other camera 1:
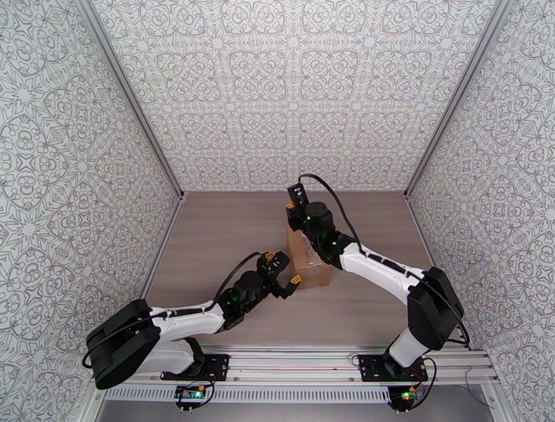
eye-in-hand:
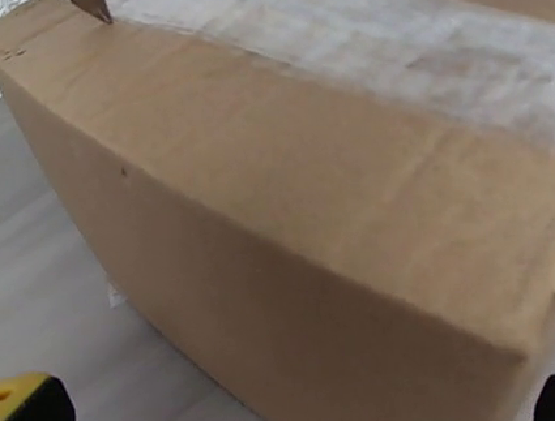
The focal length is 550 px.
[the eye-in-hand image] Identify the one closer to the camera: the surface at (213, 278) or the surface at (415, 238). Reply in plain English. Of the surface at (213, 278) and the surface at (415, 238), nearest the camera position is the surface at (415, 238).
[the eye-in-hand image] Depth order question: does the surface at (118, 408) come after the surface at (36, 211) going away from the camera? no
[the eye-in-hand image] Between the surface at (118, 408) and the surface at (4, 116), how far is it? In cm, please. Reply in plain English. Measured in 3D, the distance from the surface at (4, 116) to the surface at (118, 408) is 33.1 cm.
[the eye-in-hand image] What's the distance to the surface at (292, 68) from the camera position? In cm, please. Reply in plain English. By my estimate, the surface at (292, 68) is 13.7 cm from the camera.
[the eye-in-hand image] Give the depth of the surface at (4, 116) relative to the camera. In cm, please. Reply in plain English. The distance between the lens and the surface at (4, 116) is 46.6 cm.
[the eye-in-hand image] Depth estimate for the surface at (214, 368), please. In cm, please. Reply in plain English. The surface at (214, 368) lies at roughly 22.3 cm from the camera.
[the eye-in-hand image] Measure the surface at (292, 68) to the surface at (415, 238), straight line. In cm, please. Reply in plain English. The Euclidean distance from the surface at (292, 68) to the surface at (415, 238) measures 6.1 cm.
